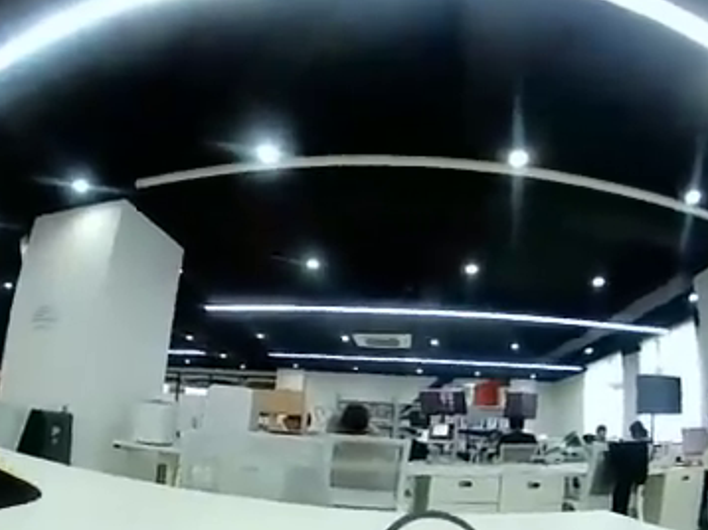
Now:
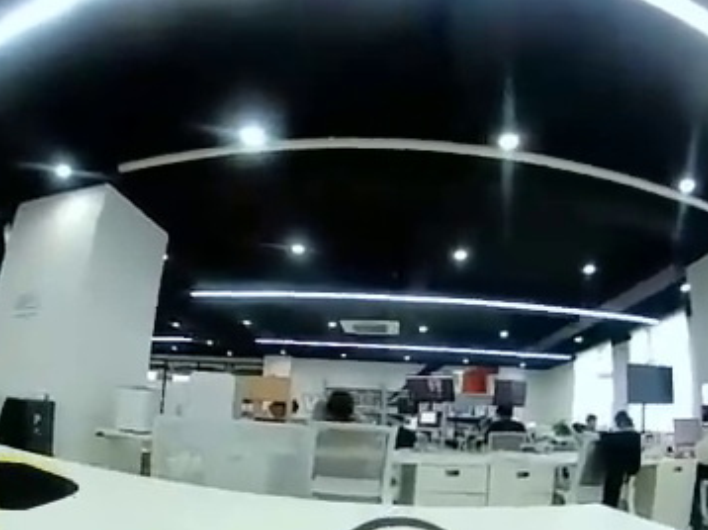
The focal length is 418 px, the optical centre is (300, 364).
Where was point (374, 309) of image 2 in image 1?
[386, 323]
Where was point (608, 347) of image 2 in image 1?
[618, 357]
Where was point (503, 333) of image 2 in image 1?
[513, 345]
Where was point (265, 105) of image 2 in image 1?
[279, 123]
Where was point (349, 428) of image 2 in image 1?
[362, 440]
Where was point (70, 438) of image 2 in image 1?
[87, 449]
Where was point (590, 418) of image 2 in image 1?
[600, 429]
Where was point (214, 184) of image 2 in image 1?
[229, 201]
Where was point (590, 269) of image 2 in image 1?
[599, 282]
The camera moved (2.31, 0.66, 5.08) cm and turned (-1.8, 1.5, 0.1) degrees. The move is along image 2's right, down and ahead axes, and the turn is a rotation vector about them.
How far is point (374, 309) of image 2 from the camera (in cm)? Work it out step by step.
In image 1: (386, 323)
Lens distortion: small
Corrected for the turn = (386, 323) rotated by (1.8, -1.5, -0.1) degrees = (375, 310)
Parallax in x = 375 - 374 = 1 px, too small to triangulate
Depth by eye ≈ 479.4 cm
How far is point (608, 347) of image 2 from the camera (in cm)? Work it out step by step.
In image 1: (618, 357)
Lens distortion: too large to triangulate
Depth by eye ≈ 485.5 cm
